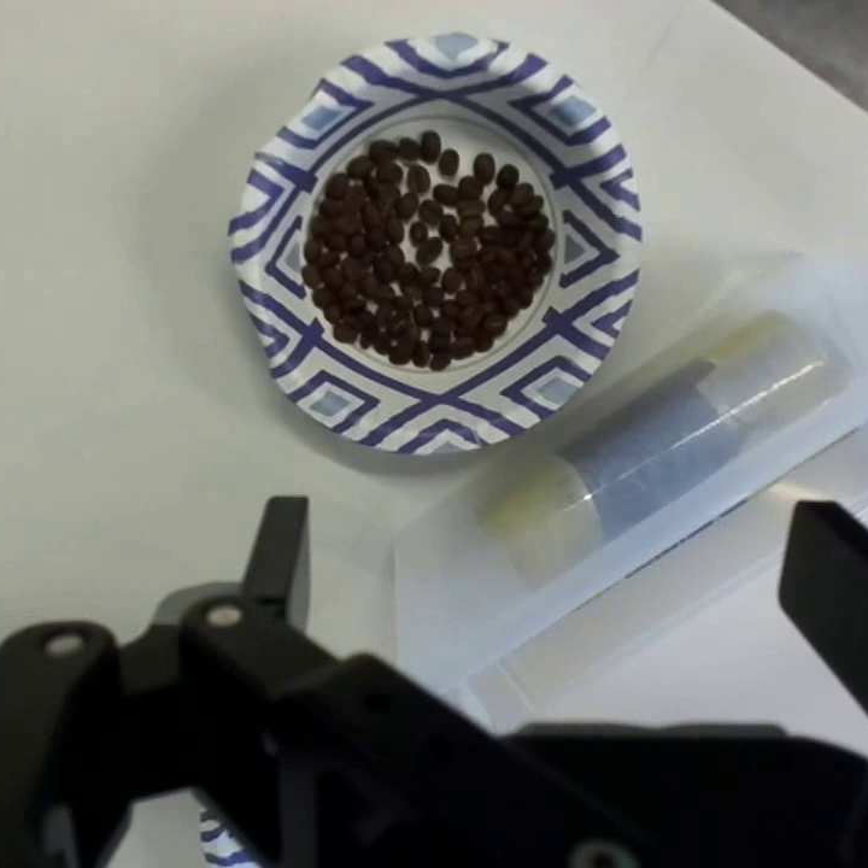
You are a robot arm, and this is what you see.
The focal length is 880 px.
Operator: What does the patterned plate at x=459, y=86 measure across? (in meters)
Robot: 0.142 meters.
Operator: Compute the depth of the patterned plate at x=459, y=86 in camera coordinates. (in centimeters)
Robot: 30.9 centimeters.
